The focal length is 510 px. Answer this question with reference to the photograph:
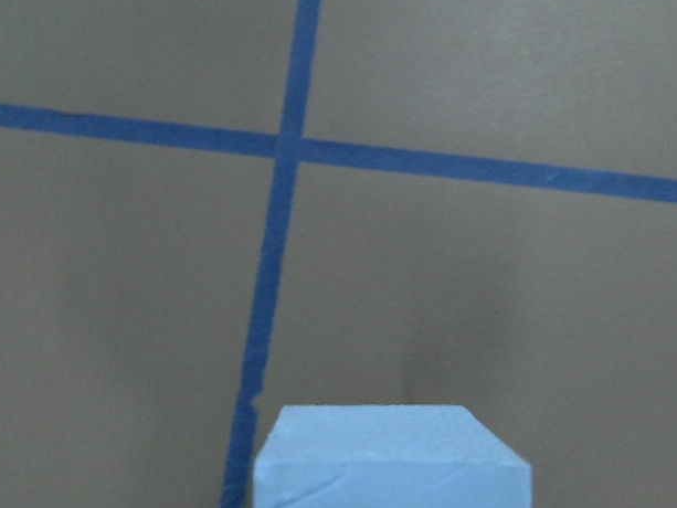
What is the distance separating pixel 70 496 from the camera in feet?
0.669

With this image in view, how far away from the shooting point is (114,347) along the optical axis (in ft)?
0.682

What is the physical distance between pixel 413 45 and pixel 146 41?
4.51 inches

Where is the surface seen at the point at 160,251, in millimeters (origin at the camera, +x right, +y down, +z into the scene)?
(-74, -1, 211)

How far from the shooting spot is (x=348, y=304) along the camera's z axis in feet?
0.684

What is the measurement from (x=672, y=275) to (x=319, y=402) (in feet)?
0.502

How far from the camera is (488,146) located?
21.3cm

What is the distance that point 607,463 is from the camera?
203 millimetres

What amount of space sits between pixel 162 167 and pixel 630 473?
227 mm

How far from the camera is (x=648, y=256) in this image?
8.23 inches

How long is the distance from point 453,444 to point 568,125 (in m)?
0.153

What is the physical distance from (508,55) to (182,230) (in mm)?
156

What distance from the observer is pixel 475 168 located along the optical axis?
21.2 centimetres

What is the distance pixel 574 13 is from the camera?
0.714 ft

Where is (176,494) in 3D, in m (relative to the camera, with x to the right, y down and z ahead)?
(-0.065, 0.096, 0.203)

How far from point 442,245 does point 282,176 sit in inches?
2.85

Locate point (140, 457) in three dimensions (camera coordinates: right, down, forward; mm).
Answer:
(-80, 82, 205)

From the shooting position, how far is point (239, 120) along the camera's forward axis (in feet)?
0.704
